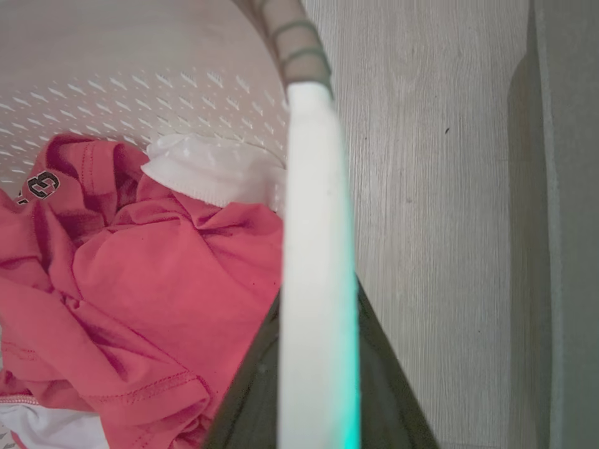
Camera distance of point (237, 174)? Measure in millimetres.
187 millimetres
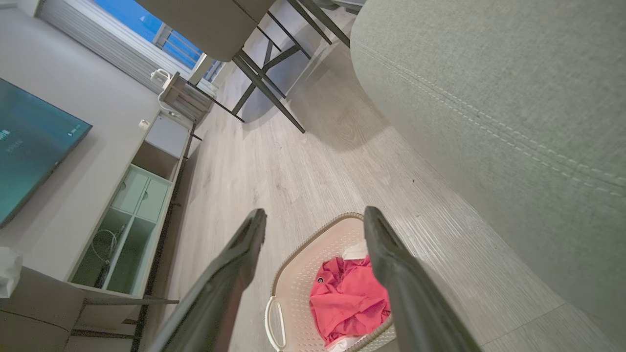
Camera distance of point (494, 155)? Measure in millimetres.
206 millimetres
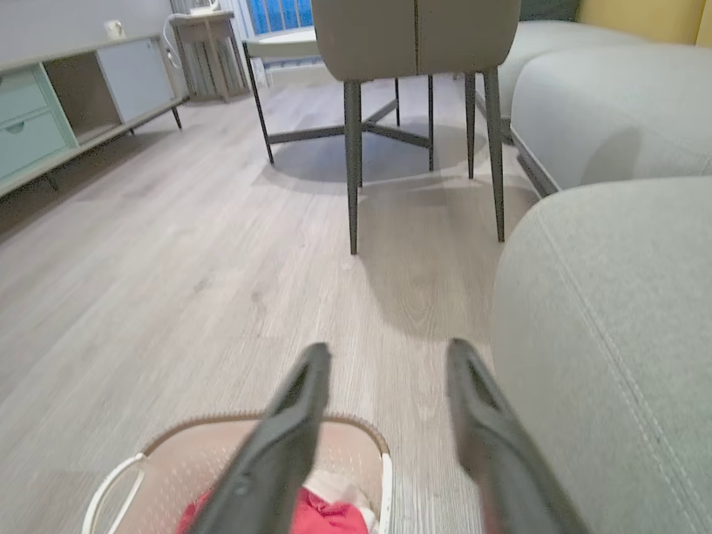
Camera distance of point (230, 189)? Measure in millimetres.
1680 millimetres
